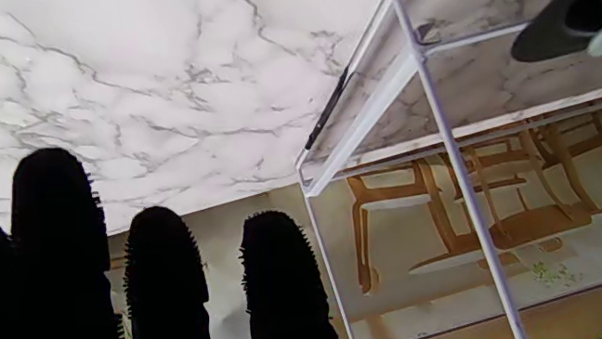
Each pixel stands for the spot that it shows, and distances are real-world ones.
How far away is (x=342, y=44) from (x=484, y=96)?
0.229 meters

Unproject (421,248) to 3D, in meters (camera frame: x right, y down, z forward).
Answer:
(0.196, 0.135, 0.889)

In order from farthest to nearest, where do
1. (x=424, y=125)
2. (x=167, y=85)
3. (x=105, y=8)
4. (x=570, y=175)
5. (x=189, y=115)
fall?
(x=570, y=175) → (x=424, y=125) → (x=189, y=115) → (x=167, y=85) → (x=105, y=8)

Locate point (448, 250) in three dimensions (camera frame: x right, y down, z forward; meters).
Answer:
(0.241, 0.139, 0.898)

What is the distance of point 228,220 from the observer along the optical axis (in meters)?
0.807

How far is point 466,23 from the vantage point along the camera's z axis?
0.308 metres

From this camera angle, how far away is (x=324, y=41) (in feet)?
0.887

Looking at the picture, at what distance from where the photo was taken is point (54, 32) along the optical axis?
7.25 inches

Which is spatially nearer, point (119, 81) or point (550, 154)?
point (119, 81)

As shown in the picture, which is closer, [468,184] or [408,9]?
[468,184]

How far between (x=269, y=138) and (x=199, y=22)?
0.178 meters

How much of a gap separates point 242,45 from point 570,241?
33.49 inches

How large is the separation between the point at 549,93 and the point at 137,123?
0.402 metres

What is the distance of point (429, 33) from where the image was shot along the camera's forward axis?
0.994 ft

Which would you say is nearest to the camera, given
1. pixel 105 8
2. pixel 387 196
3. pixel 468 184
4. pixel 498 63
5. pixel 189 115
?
pixel 105 8

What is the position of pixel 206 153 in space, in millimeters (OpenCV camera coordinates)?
(-70, -11, 372)

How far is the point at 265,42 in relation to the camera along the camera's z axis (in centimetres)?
24.8

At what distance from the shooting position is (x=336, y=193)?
0.884 m

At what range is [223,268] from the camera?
77.7cm

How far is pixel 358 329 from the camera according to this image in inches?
31.40

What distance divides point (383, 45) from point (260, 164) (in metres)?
0.192

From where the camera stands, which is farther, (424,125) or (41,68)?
(424,125)

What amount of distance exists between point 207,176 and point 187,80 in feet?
0.576
